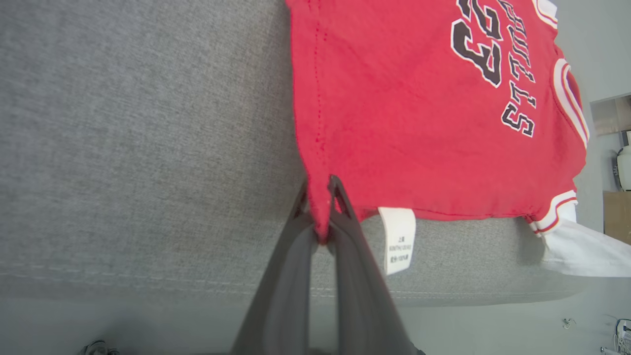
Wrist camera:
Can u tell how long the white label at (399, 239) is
0.032 m
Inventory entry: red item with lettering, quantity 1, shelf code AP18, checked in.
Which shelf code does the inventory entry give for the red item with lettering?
The shelf code given is AP18.
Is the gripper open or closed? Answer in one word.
Closed
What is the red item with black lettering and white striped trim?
It is a piece of clothing that looks like a sports jersey.
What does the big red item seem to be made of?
It seems to be made of fabric.
